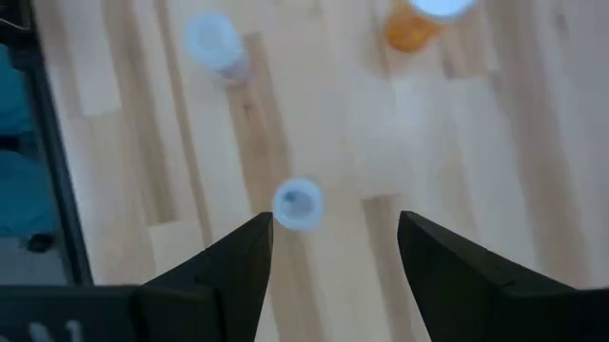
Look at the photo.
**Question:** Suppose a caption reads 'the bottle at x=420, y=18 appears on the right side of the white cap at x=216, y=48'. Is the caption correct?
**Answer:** yes

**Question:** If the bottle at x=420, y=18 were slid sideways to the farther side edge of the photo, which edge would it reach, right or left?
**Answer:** left

